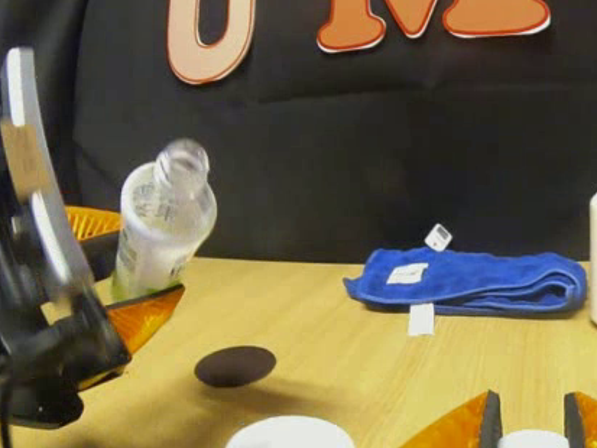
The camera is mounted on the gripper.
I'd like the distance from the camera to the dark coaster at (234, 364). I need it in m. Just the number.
0.520
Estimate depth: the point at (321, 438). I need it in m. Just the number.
0.264
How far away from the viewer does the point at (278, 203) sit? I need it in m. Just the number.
0.869
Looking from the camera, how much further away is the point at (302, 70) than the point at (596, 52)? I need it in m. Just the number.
0.275
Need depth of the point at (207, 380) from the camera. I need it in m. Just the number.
0.488
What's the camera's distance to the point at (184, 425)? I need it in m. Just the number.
0.401
